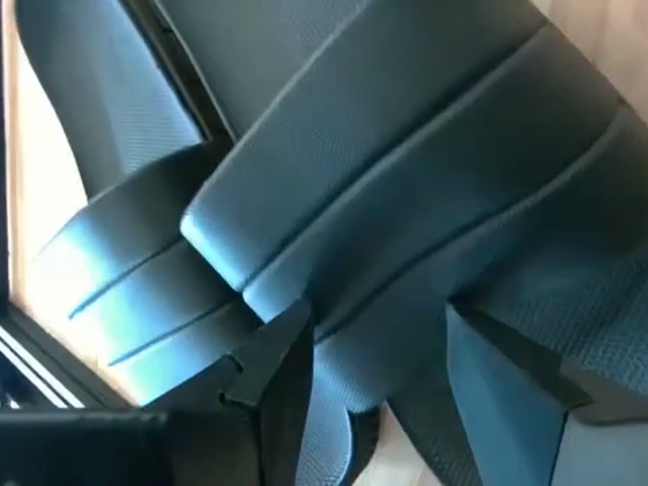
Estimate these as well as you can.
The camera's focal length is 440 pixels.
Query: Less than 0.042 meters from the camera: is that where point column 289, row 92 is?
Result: no
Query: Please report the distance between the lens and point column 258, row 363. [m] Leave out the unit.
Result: 0.071
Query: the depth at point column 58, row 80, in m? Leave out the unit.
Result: 0.214
